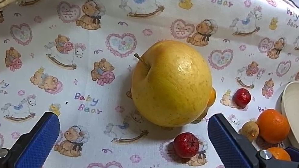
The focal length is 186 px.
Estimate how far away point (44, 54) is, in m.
0.224
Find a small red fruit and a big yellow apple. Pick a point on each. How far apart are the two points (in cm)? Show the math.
Small red fruit: at (186, 144), depth ≈ 16.4 cm
Big yellow apple: at (172, 83), depth ≈ 15.4 cm
Offset in the image plane ≈ 6.6 cm
Depth offset = 16.4 - 15.4 = 1.0 cm
Distance = sqrt(offset in the image plane^2 + depth offset^2) = sqrt(6.6^2 + 1.0^2) = 6.7 cm
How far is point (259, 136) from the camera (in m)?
0.193
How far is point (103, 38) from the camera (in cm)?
21.8
